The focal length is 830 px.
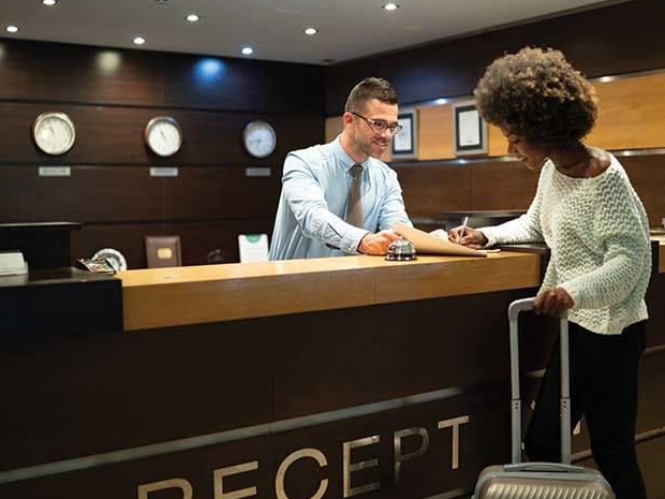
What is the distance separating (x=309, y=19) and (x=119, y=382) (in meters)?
4.16

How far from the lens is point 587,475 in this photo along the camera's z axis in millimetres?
2154

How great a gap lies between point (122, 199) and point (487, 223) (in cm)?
430

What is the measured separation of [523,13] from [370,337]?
12.7 feet

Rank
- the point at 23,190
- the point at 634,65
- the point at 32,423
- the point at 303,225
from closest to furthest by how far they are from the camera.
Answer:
the point at 32,423 → the point at 303,225 → the point at 634,65 → the point at 23,190

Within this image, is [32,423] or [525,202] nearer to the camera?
[32,423]

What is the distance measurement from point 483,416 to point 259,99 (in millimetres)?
5220

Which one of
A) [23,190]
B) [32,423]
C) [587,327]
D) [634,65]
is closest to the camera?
[32,423]

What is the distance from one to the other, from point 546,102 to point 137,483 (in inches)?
54.7

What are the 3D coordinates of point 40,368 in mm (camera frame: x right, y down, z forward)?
(-648, 264, 1820)

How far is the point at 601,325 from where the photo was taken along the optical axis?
2.26 metres

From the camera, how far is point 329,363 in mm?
2270

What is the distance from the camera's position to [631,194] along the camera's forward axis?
220 centimetres

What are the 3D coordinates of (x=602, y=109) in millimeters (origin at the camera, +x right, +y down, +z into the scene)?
(1726, -892, 5314)

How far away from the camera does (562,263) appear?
90.9 inches

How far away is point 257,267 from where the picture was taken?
2.23 meters

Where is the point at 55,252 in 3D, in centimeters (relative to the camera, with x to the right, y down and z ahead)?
(-71, 1, 210)

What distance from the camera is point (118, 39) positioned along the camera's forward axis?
6.27 metres

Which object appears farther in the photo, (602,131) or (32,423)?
(602,131)

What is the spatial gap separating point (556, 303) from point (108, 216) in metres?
5.11

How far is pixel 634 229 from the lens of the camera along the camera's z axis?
2.17 metres

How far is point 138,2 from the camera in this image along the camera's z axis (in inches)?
200

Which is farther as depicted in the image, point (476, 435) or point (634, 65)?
point (634, 65)
